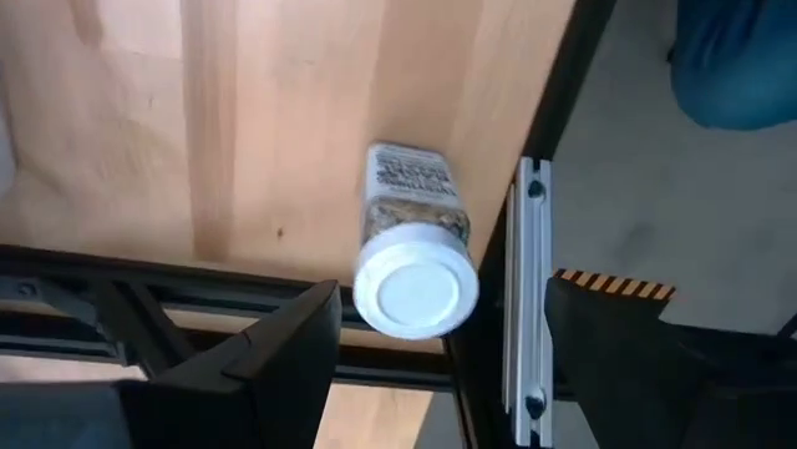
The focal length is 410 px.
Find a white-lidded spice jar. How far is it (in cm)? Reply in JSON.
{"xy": [416, 280], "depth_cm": 13.8}
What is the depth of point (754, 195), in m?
1.066
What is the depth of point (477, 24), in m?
0.196
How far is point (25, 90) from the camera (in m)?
0.196
